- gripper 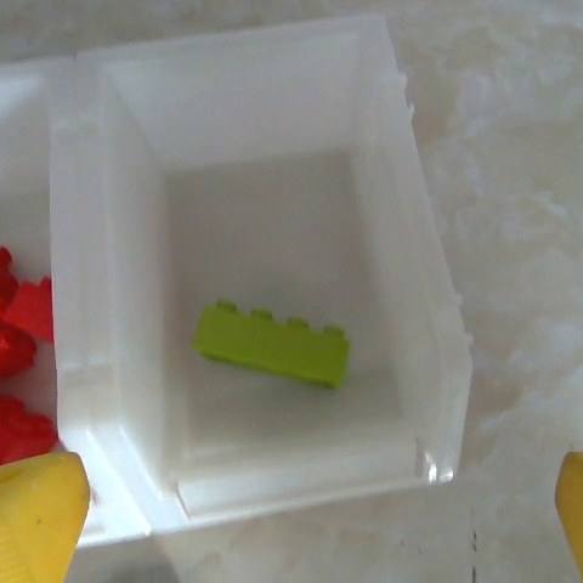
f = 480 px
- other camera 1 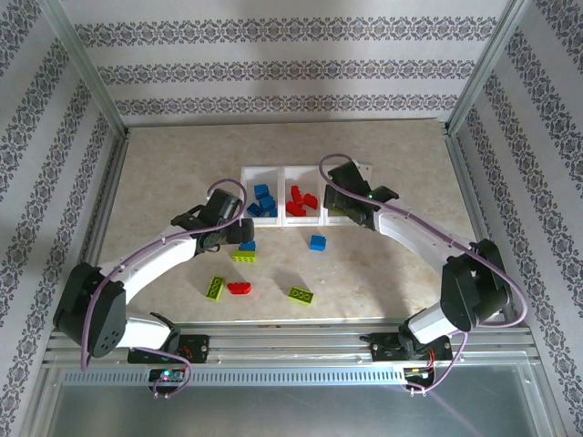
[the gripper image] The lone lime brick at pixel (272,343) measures 2 cm across.
